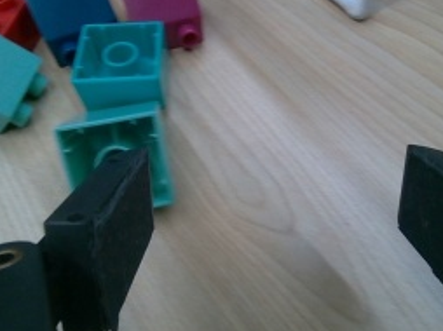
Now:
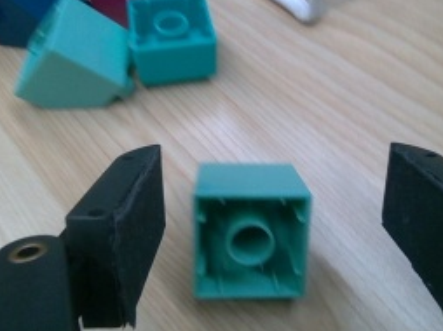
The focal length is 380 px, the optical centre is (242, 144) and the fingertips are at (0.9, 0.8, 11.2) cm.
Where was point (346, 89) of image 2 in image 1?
[393, 86]
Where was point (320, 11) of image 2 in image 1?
[372, 9]
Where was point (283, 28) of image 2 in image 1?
[334, 23]
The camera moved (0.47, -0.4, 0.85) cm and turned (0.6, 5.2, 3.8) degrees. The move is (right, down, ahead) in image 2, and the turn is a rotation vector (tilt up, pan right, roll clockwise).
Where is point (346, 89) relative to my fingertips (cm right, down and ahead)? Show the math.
Same point in image 1: (393, 86)
Lens distortion: small
Without the rotation = (393, 86) rotated by (-0.6, -5.2, -3.8) degrees = (350, 83)
Disparity in y = 83 - 89 = -6 px, too small to triangulate
Estimated depth ≈ 16.5 cm
Right of the camera = (x - centre x) × depth / focal length = (346 - 242) × 16.5 / 380 = 4.5 cm
Down from the camera = (y - centre y) × depth / focal length = (89 - 144) × 16.5 / 380 = -2.4 cm
Offset = (right, down, depth) - fingertips = (4.5, -2.4, 16.5) - (0.9, 0.8, 11.2) = (3.6, -3.2, 5.3) cm
Between the fingers? no
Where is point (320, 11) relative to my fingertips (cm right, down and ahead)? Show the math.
Same point in image 1: (372, 9)
Lens distortion: small
Without the rotation = (372, 9) rotated by (-0.6, -5.2, -3.8) degrees = (325, 10)
Disparity in x = 325 - 320 = 5 px, too small to triangulate
Estimated depth ≈ 18.4 cm
Right of the camera = (x - centre x) × depth / focal length = (320 - 242) × 18.4 / 380 = 3.8 cm
Down from the camera = (y - centre y) × depth / focal length = (11 - 144) × 18.4 / 380 = -6.4 cm
Offset = (right, down, depth) - fingertips = (3.8, -6.4, 18.4) - (0.9, 0.8, 11.2) = (2.9, -7.2, 7.2) cm
Between the fingers? no
